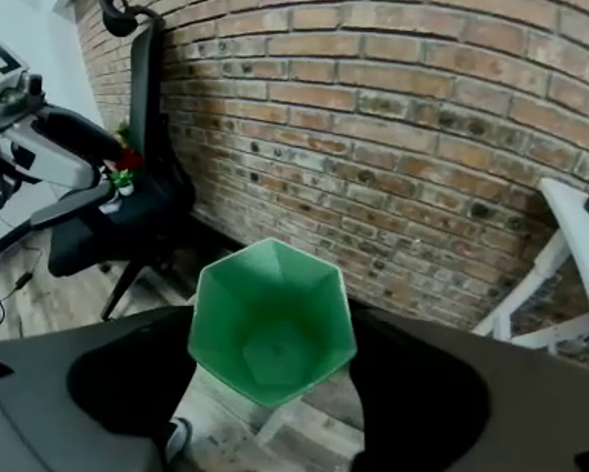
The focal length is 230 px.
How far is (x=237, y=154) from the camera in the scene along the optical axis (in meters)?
0.756

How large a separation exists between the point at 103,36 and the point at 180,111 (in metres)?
0.772

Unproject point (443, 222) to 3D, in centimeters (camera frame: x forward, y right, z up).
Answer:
(53.9, 37.3, 2.5)

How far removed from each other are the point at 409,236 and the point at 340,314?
601 millimetres

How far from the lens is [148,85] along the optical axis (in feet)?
1.513

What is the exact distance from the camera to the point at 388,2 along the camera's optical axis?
293 mm

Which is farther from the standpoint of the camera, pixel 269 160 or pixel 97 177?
pixel 269 160

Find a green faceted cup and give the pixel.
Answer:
[269, 322]

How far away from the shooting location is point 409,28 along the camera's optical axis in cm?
31.2

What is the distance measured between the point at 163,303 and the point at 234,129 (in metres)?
0.825

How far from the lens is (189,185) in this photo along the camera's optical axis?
864 millimetres

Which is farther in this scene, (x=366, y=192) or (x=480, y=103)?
(x=366, y=192)

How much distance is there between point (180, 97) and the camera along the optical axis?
717mm

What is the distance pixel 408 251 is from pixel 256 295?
25.28 inches

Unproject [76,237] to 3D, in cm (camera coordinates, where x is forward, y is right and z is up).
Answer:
(59.4, -71.7, -3.3)

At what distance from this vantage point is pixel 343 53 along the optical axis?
1.310 feet

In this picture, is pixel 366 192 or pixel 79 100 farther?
pixel 79 100

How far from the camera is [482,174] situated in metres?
0.422
